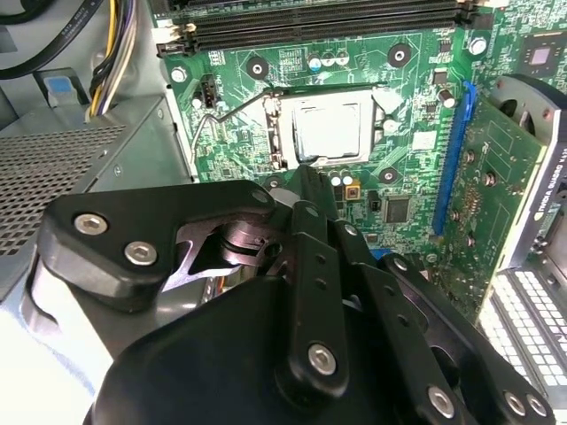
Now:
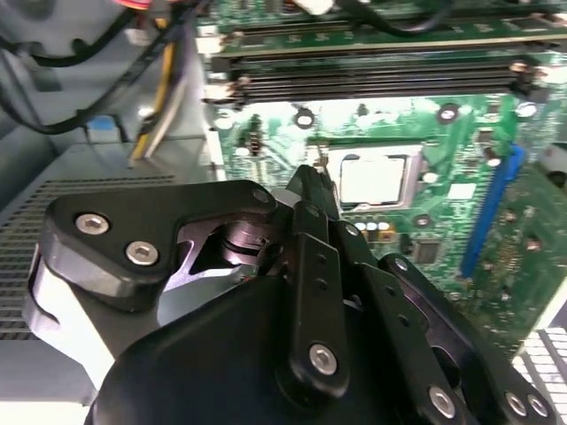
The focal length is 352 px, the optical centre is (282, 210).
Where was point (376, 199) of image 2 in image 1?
[337, 152]
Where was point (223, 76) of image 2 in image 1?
[171, 22]
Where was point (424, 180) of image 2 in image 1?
[384, 129]
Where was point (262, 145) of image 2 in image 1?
[218, 99]
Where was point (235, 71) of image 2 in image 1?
[182, 16]
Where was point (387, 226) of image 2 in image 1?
[351, 180]
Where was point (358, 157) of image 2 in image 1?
[314, 106]
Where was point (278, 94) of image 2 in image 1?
[228, 40]
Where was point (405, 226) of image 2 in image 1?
[371, 182]
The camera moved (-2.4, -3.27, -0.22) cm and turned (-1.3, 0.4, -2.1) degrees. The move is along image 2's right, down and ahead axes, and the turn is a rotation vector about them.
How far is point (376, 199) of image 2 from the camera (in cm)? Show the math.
Same point in image 1: (337, 152)
Lens distortion: small
Corrected for the turn = (337, 152) rotated by (1.3, -0.4, 2.1) degrees = (337, 146)
Shift in y = 146 − 199 = -53 px
Pixels from centre = 146 − 210 = -64 px
Depth = (focal length × move down − pixels from centre × move ahead) / shift = (352 × (-3.27) − (-64) × (-0.22)) / (-53) = (-1151.04 − 14.08) / (-53) = -1165.12 / (-53) = 22.0 cm
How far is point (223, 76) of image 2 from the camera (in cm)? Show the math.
Same point in image 1: (171, 22)
Lens distortion: small
Corrected for the turn = (171, 22) rotated by (1.3, -0.4, 2.1) degrees = (174, 7)
Shift in y = 7 − 76 = -69 px
Pixels from centre = 7 − 210 = -203 px
Depth = (focal length × move down − pixels from centre × move ahead) / shift = (352 × (-3.27) − (-203) × (-0.22)) / (-69) = (-1151.04 − 44.66) / (-69) = -1195.7 / (-69) = 17.3 cm
